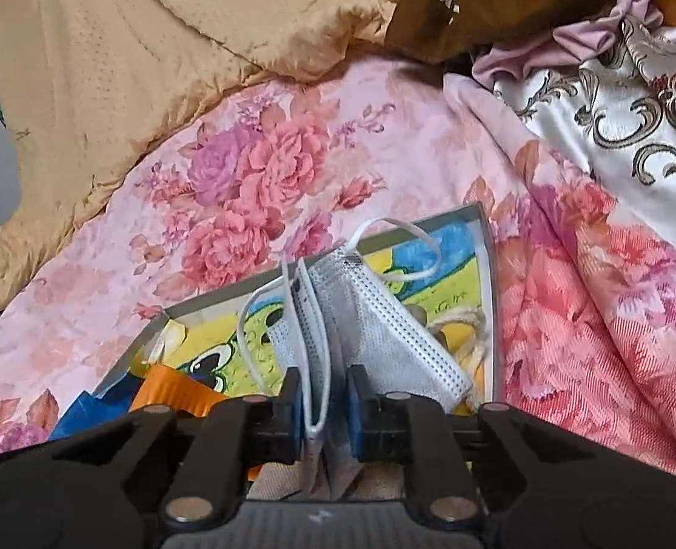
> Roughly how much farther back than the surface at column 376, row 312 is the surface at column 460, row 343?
0.082 m
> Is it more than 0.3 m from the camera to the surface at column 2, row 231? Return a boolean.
true
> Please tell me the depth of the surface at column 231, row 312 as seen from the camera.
0.436 m
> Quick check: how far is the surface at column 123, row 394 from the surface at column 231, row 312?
0.135 m
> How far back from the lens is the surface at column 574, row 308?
0.233 m
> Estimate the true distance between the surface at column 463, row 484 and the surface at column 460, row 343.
0.176 m
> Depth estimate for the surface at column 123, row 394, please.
0.384 m
